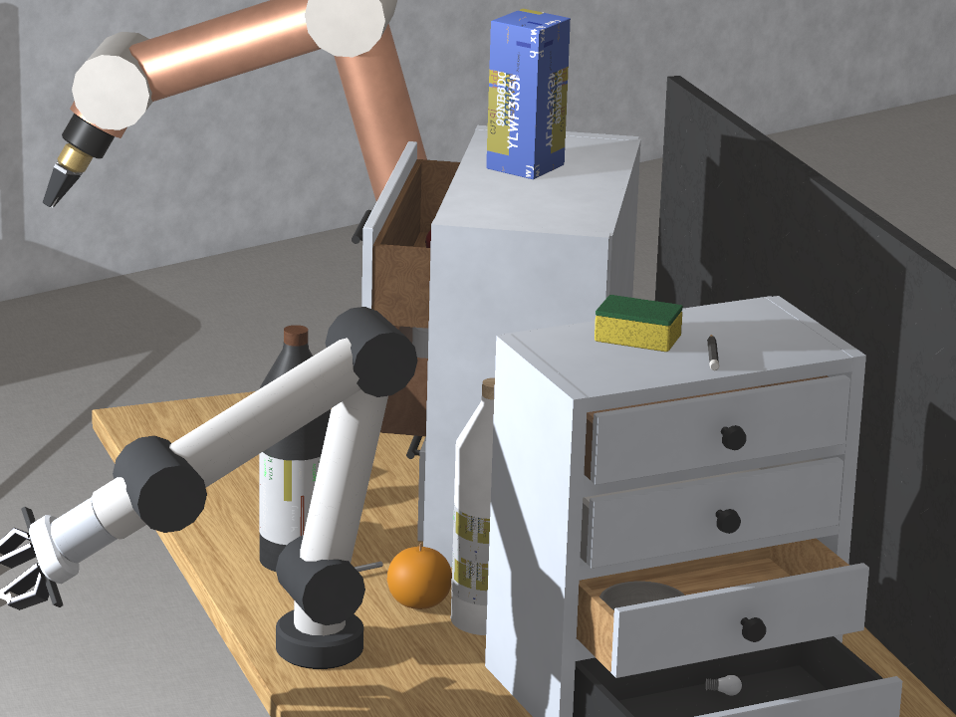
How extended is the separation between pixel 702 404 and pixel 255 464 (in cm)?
95.5

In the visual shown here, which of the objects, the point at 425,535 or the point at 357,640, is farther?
the point at 425,535

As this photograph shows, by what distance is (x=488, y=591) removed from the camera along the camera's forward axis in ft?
11.610

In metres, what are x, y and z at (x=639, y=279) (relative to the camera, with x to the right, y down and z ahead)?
(0.360, -0.176, 6.766)

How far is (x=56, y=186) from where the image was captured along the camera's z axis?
4276 millimetres

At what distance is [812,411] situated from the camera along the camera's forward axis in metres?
3.379

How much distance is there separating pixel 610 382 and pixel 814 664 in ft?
1.537

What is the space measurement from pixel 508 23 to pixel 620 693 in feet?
2.835

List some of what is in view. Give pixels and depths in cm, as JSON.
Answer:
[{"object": "pencil", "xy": [713, 353], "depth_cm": 336.5}, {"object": "box", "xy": [528, 93], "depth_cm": 378.4}]

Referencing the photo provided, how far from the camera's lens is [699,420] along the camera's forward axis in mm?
3319

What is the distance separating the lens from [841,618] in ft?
11.194

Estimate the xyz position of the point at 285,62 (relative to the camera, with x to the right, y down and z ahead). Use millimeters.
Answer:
(-430, -661, 6778)

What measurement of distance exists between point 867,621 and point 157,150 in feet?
10.018

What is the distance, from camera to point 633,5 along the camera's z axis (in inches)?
289.32

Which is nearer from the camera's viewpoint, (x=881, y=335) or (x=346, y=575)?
(x=346, y=575)

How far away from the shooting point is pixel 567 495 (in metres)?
3.301

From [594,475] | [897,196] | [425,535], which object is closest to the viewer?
[594,475]

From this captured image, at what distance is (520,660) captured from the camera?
348.0cm
